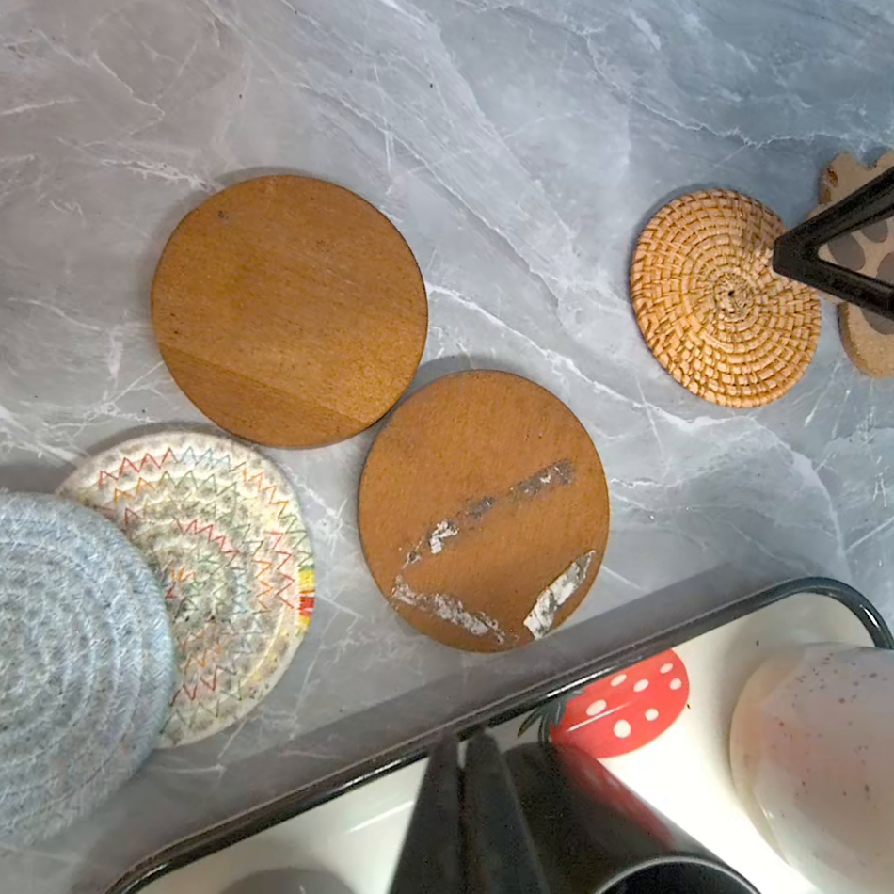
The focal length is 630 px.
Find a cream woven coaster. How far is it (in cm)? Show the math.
Pixel: (235, 543)
Endpoints: (151, 430), (260, 702)
Size in pixels = √((260 - 151)² + (702 - 430)²) = 293 px
Physical size ≈ 10.5 cm
Depth = focal length · physical size / size in pixels = 630 · 10.5 / 293 = 22.6 cm
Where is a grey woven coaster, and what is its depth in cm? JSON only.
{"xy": [5, 670], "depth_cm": 21.8}
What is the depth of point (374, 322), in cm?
26.8
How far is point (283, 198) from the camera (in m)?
0.268
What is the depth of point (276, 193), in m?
0.267
